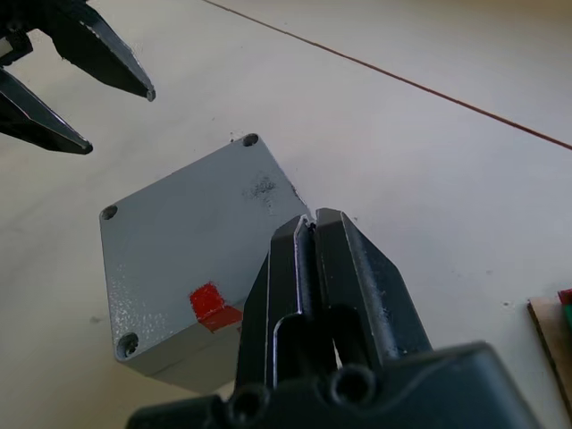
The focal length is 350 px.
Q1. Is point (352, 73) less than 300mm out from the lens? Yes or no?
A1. yes

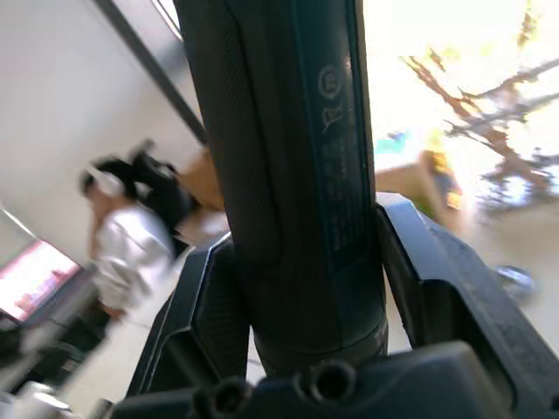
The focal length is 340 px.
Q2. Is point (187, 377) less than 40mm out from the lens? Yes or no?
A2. no

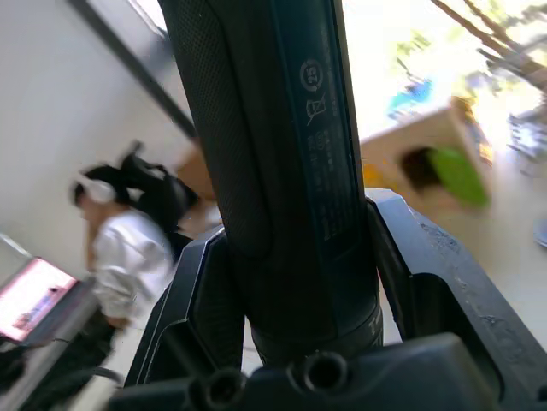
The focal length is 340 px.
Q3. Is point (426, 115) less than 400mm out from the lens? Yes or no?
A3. yes

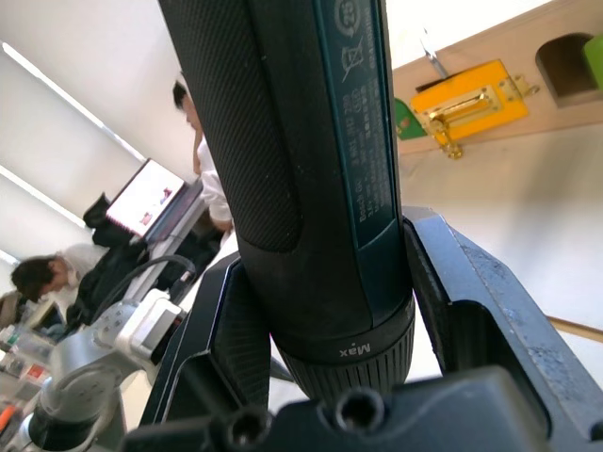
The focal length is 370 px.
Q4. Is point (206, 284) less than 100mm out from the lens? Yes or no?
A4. yes

